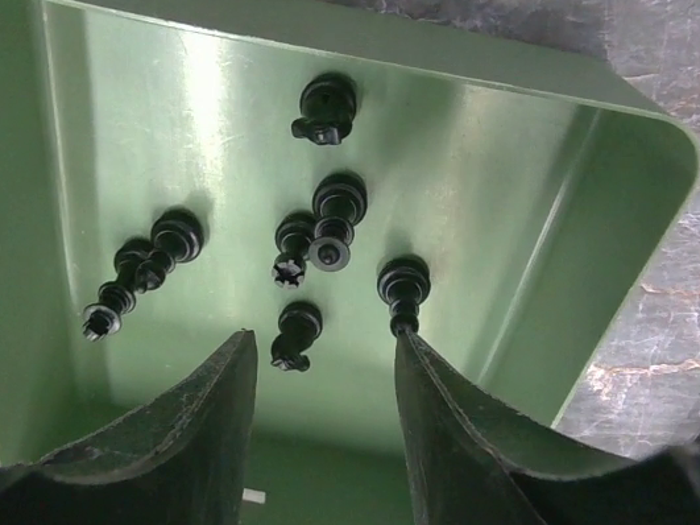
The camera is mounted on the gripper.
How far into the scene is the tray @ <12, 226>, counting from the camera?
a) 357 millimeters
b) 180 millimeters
b
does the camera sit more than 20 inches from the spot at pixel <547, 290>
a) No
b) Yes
a
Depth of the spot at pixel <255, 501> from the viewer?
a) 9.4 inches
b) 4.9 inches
a
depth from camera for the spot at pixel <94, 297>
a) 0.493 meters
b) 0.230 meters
b
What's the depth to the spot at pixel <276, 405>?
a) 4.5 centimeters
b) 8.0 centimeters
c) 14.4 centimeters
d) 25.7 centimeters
d
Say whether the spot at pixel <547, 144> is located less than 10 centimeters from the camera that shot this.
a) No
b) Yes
a
